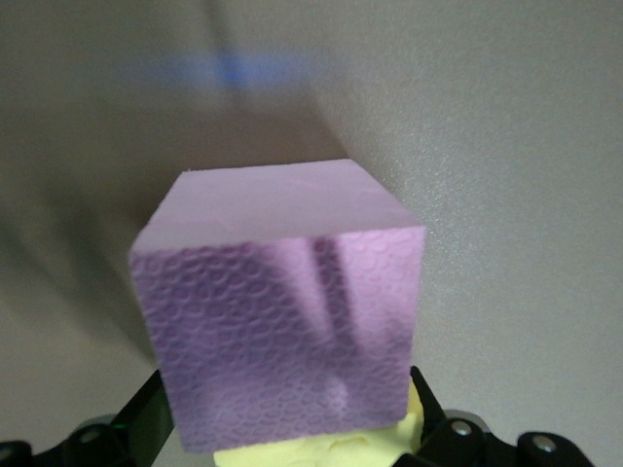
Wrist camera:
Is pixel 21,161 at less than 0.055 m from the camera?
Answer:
No.
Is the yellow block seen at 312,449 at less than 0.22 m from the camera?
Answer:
Yes.
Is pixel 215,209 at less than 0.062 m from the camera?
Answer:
No.
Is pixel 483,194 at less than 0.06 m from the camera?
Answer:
No.
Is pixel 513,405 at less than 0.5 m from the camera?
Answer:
Yes.
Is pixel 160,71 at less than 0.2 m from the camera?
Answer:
Yes.
